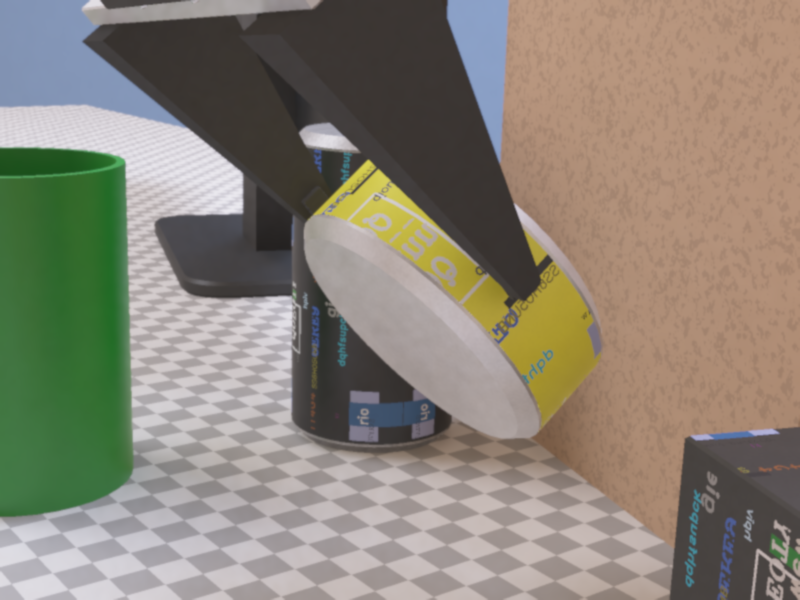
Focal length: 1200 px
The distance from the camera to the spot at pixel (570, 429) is 45.5 cm.
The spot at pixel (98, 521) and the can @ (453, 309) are 17.4 cm apart.
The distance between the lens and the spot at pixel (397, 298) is 30.3 cm.
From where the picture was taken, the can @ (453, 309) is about 28.8 cm away.
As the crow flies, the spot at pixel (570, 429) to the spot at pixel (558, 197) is 8.8 cm.
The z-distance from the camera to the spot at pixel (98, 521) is 39.9 cm.
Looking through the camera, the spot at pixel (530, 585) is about 36.5 cm away.
